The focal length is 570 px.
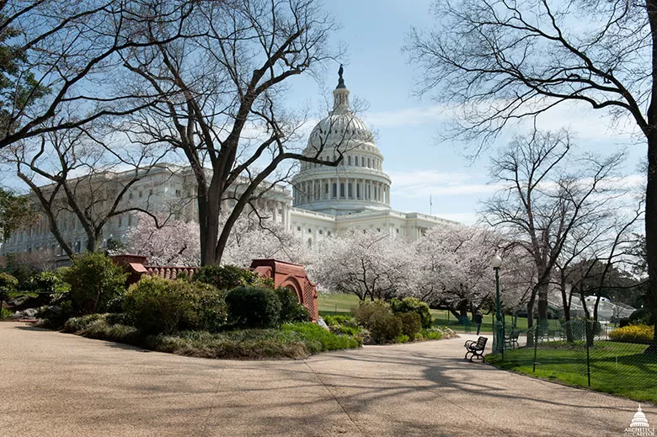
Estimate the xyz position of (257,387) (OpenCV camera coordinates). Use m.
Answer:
(-1.15, 2.75, 9.17)

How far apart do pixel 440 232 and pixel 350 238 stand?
11.5 metres

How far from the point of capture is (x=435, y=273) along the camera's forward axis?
55875 mm

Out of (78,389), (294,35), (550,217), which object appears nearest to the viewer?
(78,389)

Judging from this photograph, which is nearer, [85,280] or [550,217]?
[85,280]

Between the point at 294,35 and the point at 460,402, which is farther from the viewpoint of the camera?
the point at 294,35

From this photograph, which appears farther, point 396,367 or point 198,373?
point 396,367

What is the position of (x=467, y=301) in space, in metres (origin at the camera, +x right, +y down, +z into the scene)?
(12.80, 7.58, 51.94)

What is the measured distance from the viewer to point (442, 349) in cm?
2272

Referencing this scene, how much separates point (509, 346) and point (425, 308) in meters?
8.18

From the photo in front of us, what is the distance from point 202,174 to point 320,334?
879 centimetres

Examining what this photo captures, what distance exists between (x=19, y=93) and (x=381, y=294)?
4174 centimetres

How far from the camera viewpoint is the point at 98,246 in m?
29.8

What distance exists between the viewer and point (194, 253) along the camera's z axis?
2168 inches

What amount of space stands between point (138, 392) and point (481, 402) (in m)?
5.40

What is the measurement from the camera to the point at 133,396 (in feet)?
26.0

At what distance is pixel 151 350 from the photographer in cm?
1367

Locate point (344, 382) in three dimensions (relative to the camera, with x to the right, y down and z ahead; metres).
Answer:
(0.30, 3.03, 10.42)

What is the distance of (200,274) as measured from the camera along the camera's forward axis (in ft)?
61.6

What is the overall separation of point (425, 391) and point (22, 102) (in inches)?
512

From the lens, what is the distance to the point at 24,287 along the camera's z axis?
31.4 meters

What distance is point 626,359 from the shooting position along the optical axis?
1719 centimetres

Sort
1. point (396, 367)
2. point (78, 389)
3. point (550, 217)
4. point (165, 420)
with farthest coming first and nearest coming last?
point (550, 217) > point (396, 367) > point (78, 389) > point (165, 420)
